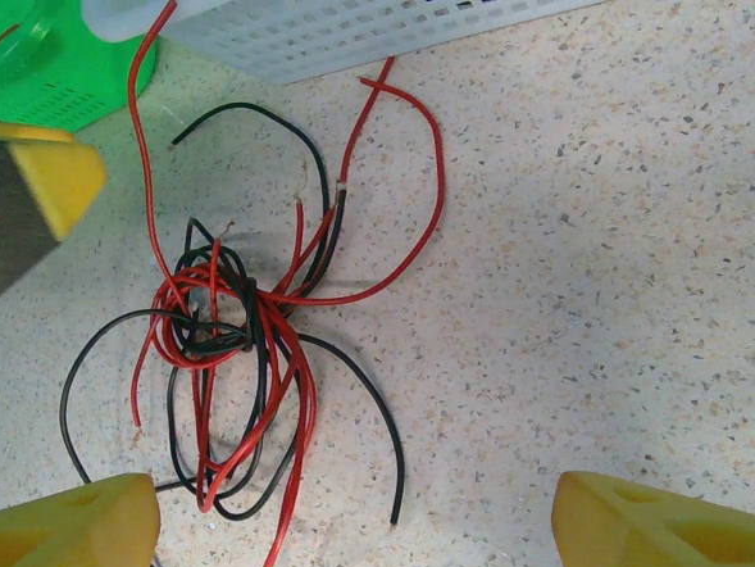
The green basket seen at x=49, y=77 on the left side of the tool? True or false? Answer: True.
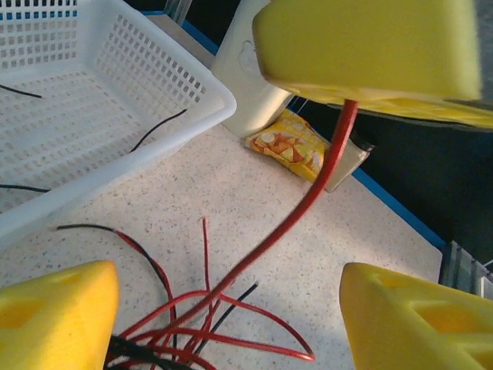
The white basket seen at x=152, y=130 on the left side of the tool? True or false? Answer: True.
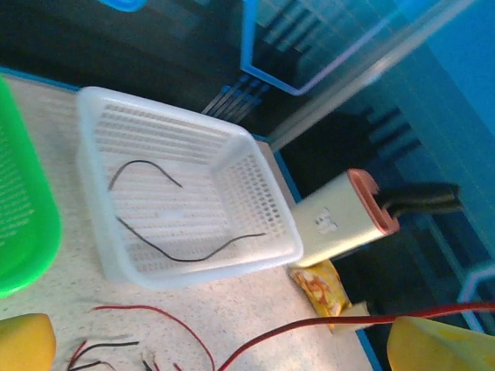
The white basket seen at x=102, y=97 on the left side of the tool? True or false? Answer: True.
